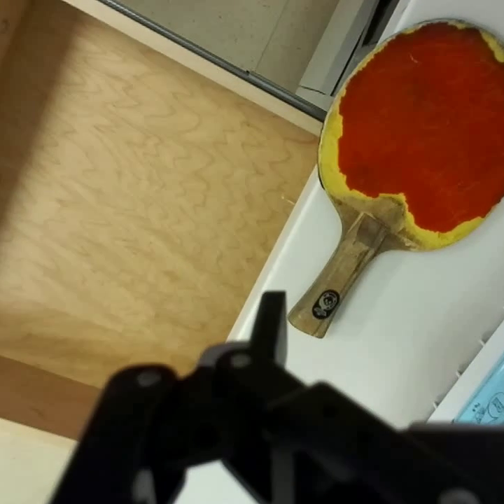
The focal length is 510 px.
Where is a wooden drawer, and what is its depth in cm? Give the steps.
Position in the image: (110, 166)
Opposite edges: (25, 424), (154, 33)
Size in pixels = √((154 − 25)² + (424 − 33)²) = 412 px
Real size ≈ 38.6 cm
Depth = focal length × real size / size in pixels = 510 × 38.6 / 412 = 47.8 cm
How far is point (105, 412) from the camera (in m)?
0.097
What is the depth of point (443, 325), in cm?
45.1
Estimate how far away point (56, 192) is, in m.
0.512
